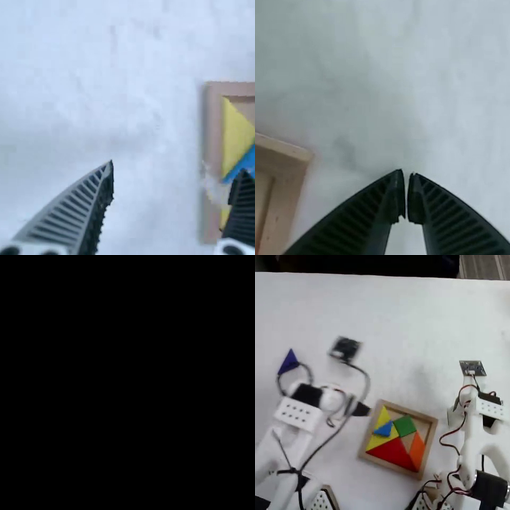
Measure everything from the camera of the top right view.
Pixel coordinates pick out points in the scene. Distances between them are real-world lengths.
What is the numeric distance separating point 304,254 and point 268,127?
0.175 feet

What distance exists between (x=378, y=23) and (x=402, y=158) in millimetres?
49

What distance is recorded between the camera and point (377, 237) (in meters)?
0.097

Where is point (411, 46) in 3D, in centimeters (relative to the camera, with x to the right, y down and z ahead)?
(1.0, -2.8, 11.0)

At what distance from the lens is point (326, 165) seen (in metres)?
0.128

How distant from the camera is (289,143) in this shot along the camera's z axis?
125 mm

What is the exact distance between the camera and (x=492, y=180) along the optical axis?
123 mm

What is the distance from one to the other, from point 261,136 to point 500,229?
3.97 inches

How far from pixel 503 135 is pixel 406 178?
1.60 inches

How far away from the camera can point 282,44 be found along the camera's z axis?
0.114 meters

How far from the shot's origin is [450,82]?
11.3 centimetres

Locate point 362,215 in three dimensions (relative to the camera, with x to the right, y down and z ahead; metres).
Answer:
(-0.006, 0.028, 0.103)

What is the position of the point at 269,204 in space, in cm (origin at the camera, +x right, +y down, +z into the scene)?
(-4.2, 2.9, 12.7)

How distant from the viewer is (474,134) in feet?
0.388

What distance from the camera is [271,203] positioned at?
0.126 metres

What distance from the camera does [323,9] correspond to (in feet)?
0.358

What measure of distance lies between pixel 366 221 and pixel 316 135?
40 millimetres

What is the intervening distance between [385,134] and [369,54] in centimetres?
2.9
